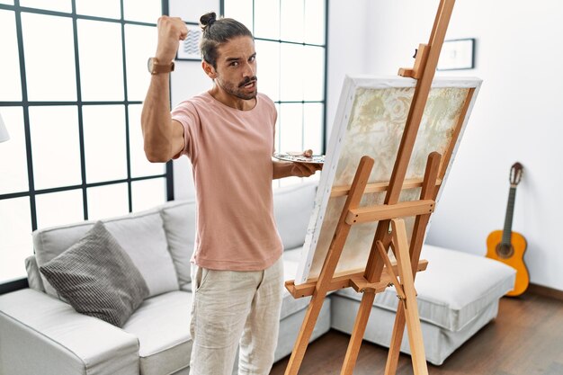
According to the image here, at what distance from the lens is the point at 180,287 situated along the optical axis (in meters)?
2.87

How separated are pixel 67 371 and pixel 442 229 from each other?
10.2 feet

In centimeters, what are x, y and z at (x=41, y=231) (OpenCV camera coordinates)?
(-106, 20, 242)

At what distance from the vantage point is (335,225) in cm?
161

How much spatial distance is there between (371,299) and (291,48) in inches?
106

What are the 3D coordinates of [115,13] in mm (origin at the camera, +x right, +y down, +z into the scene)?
(-871, -911, 2857)

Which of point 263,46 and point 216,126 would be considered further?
point 263,46

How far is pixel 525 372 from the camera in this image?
9.02ft

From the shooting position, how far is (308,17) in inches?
162

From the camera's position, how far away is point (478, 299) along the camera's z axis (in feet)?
9.54

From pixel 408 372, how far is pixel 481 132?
79.2 inches

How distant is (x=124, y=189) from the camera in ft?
9.95

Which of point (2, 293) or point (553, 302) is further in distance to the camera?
point (553, 302)

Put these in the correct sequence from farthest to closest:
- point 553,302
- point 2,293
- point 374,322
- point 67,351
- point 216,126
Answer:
point 553,302, point 374,322, point 2,293, point 67,351, point 216,126

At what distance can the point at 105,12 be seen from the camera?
110 inches

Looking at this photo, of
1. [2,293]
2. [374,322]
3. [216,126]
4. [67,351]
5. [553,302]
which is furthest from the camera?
[553,302]

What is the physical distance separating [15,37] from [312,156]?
163 centimetres

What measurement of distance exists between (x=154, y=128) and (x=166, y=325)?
51.7 inches

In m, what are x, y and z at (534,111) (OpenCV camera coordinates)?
(1.74, -0.52, 3.74)

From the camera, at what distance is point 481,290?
2.94 metres

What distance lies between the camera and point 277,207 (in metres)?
3.45

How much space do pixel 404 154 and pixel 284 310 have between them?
4.53ft

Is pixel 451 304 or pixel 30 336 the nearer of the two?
pixel 30 336
